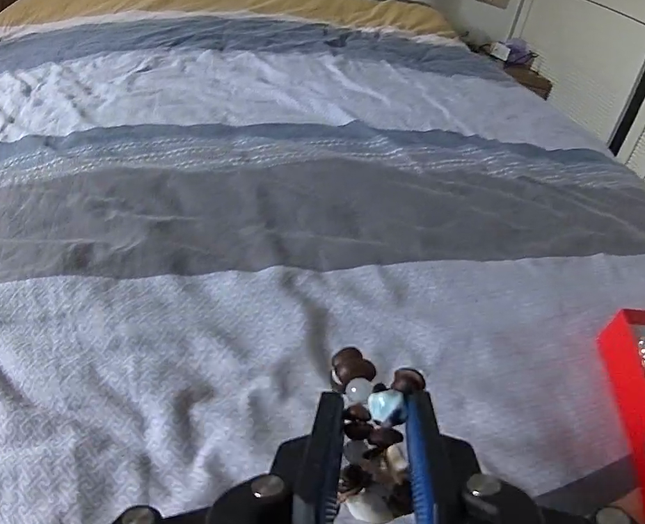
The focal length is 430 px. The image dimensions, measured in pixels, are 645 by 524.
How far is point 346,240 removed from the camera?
1.062 feet

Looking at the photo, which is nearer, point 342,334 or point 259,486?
point 259,486

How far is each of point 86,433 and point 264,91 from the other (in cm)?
49.5

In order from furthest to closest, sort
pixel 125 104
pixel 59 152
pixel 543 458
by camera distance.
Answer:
pixel 125 104 > pixel 59 152 > pixel 543 458

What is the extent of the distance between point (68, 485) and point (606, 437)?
0.31 metres

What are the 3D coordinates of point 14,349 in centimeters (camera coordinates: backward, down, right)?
(-20.6, 4.8, -19.0)

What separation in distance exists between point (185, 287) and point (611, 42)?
5.580 ft

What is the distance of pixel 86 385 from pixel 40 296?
7.9 cm

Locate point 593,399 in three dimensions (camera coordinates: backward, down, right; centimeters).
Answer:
(-23.6, 9.2, 18.2)

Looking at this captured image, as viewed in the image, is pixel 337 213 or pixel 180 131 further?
pixel 180 131

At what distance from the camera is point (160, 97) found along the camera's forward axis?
0.51m

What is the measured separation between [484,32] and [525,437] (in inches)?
79.74

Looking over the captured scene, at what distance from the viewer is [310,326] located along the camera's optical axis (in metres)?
0.26

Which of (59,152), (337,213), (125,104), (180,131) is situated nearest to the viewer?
(337,213)

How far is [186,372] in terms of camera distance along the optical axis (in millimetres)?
221

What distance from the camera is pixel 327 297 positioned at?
0.28m

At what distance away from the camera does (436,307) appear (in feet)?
0.92

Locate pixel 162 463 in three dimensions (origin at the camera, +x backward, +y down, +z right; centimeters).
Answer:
(-18.1, 9.5, -8.1)

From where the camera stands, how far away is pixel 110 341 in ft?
0.74

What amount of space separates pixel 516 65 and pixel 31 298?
6.197 feet

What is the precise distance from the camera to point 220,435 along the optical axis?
0.650 ft

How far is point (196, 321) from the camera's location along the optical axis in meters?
0.25

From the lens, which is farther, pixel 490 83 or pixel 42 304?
pixel 490 83
